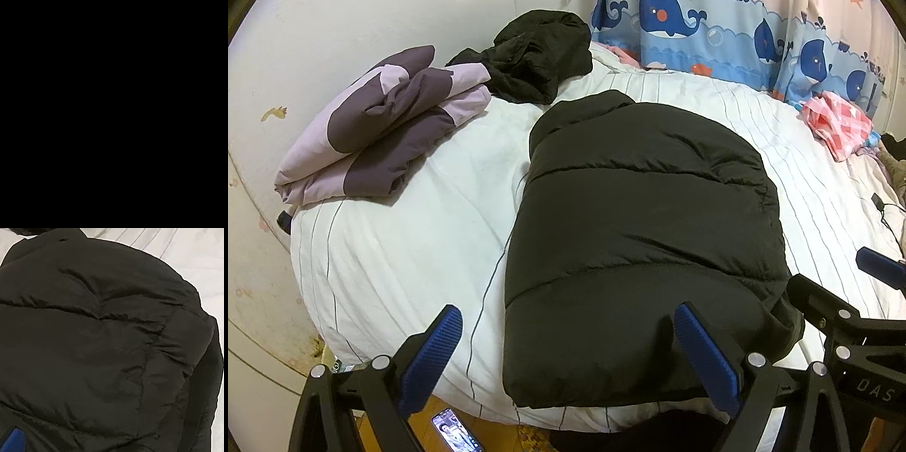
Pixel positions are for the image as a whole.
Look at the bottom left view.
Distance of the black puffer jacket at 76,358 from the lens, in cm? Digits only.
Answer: 21.7
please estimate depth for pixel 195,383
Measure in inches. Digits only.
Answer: 12.1
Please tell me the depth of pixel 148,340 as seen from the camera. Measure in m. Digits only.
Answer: 0.256
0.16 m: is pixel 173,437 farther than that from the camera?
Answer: Yes
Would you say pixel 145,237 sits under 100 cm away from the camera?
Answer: Yes
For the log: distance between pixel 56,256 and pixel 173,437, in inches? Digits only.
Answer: 10.3
